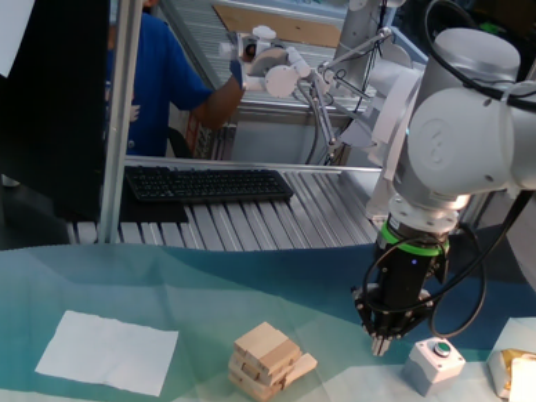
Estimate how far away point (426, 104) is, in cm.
57.6
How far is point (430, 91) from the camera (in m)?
0.706
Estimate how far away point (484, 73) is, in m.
0.632
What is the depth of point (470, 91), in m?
0.555
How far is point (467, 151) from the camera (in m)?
0.544
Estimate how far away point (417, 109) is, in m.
0.586
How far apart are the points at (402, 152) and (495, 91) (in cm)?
23.3
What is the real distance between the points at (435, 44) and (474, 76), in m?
0.080
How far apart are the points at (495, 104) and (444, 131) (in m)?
0.053
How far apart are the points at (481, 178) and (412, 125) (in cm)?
9.0
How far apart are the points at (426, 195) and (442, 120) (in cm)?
19.8
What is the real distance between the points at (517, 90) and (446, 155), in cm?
8.0
